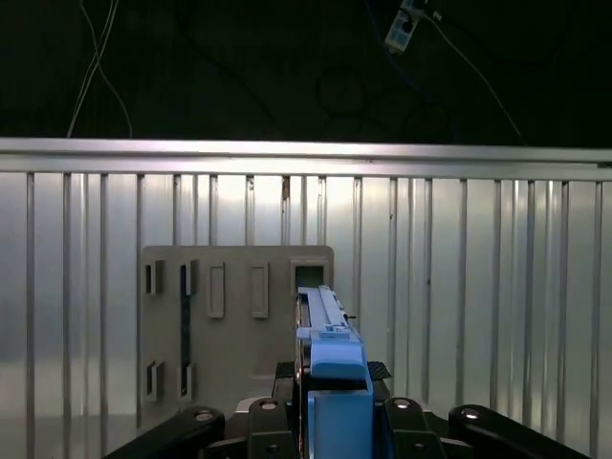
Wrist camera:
Out of the spot at pixel (x=423, y=136) and the spot at pixel (x=102, y=272), the one further from the camera is the spot at pixel (x=423, y=136).
From the lens, the spot at pixel (x=548, y=335) is about 43.0cm away.
Of the spot at pixel (x=440, y=15) and the spot at pixel (x=121, y=242), the more remote from the camera is the spot at pixel (x=440, y=15).
